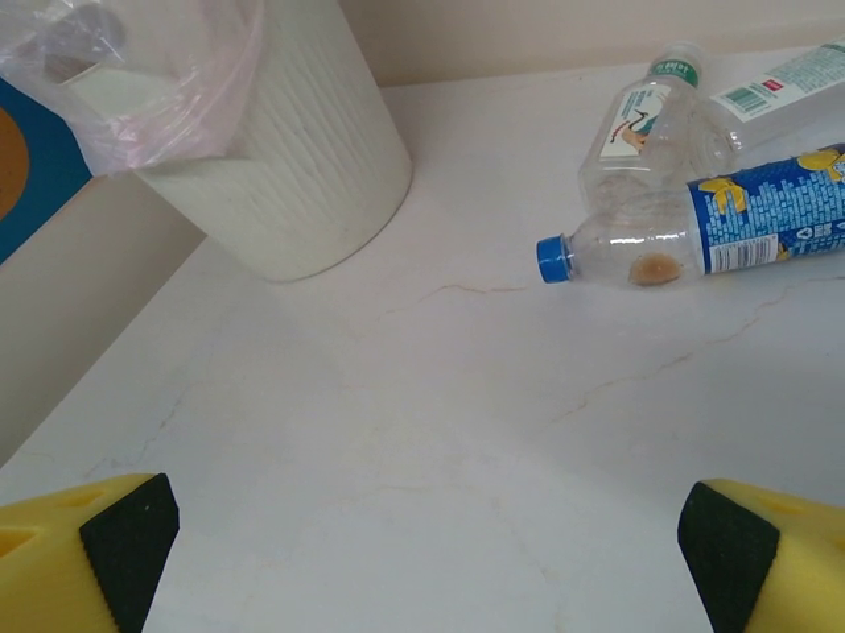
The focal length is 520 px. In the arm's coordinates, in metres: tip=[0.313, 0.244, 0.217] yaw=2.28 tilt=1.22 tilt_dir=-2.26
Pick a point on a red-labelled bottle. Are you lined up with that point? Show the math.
Red-labelled bottle: at (779, 99)
Going straight down, the gripper lands: below the image
Offset right in the image ≈ 0.165 m
Offset up in the image ≈ 0.258 m
Image right, in the arm's axes = (cos(yaw), sin(yaw)) = (cos(2.28), sin(2.28)) = (-0.651, 0.759)
Image up, in the arm's axes = (-sin(yaw), cos(yaw)) = (-0.759, -0.651)
Move = offset right · image right + offset up · image up = 0.165 · (-0.651, 0.759) + 0.258 · (-0.759, -0.651) = (-0.303, -0.043) m
Target = tip + move = (0.313, 0.244) + (-0.303, -0.043) = (0.010, 0.201) m
Length of the move = √((-0.303)² + (-0.043)²) = 0.306 m
Lined up (within 0.02 m)? 0.306 ≥ 0.02, so no
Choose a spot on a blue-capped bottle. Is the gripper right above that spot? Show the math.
Blue-capped bottle: at (687, 238)
Going straight down, the gripper lands: below the image
Offset right in the image ≈ 0.094 m
Offset up in the image ≈ 0.196 m
Image right, in the arm's axes = (cos(yaw), sin(yaw)) = (cos(2.28), sin(2.28)) = (-0.651, 0.759)
Image up, in the arm's axes = (-sin(yaw), cos(yaw)) = (-0.759, -0.651)
Move = offset right · image right + offset up · image up = 0.094 · (-0.651, 0.759) + 0.196 · (-0.759, -0.651) = (-0.210, -0.056) m
Target = tip + move = (0.313, 0.244) + (-0.210, -0.056) = (0.103, 0.188) m
Length of the move = √((-0.210)² + (-0.056)²) = 0.217 m
Lined up (within 0.02 m)? 0.217 ≥ 0.02, so no
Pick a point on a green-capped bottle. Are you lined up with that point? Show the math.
Green-capped bottle: at (642, 119)
Going straight down, the gripper lands: below the image
Offset right in the image ≈ 0.098 m
Offset up in the image ≈ 0.298 m
Image right, in the arm's axes = (cos(yaw), sin(yaw)) = (cos(2.28), sin(2.28)) = (-0.651, 0.759)
Image up, in the arm's axes = (-sin(yaw), cos(yaw)) = (-0.759, -0.651)
Move = offset right · image right + offset up · image up = 0.098 · (-0.651, 0.759) + 0.298 · (-0.759, -0.651) = (-0.290, -0.120) m
Target = tip + move = (0.313, 0.244) + (-0.290, -0.120) = (0.023, 0.124) m
Length of the move = √((-0.290)² + (-0.120)²) = 0.314 m
Lined up (within 0.02 m)? 0.314 ≥ 0.02, so no
